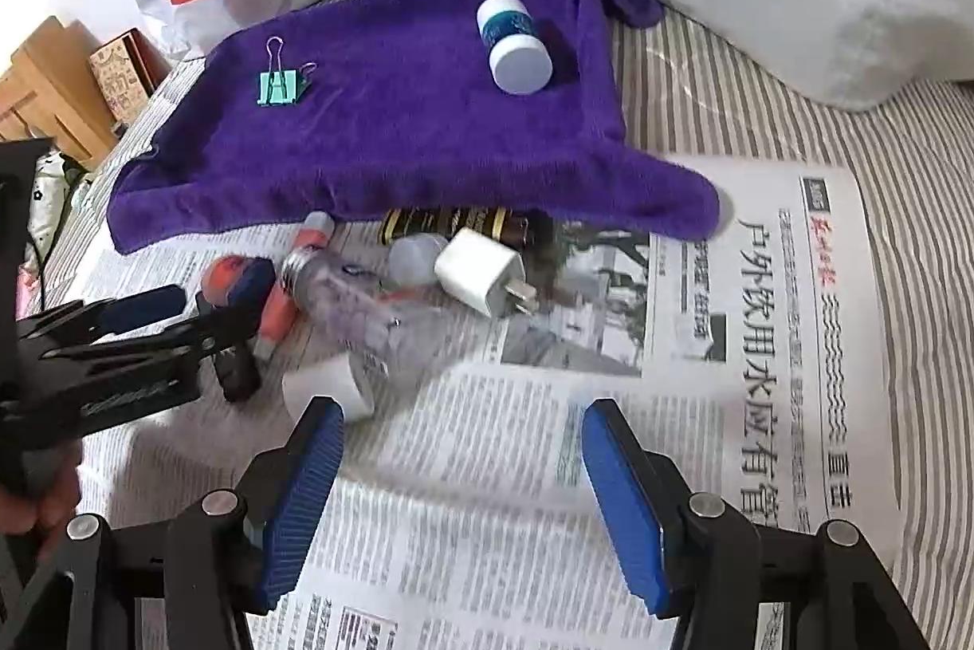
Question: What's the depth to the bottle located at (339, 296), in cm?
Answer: Approximately 20.3 centimetres.

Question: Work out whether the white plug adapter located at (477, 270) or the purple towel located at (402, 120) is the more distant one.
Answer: Farther: the purple towel

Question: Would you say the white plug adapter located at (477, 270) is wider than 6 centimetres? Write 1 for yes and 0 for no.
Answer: 0

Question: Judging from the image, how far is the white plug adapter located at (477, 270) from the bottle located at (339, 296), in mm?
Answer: roughly 59 millimetres

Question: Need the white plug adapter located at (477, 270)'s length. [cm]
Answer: Looks like 4.6 centimetres.

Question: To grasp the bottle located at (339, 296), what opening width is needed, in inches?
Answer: I'd estimate 1.3 inches.

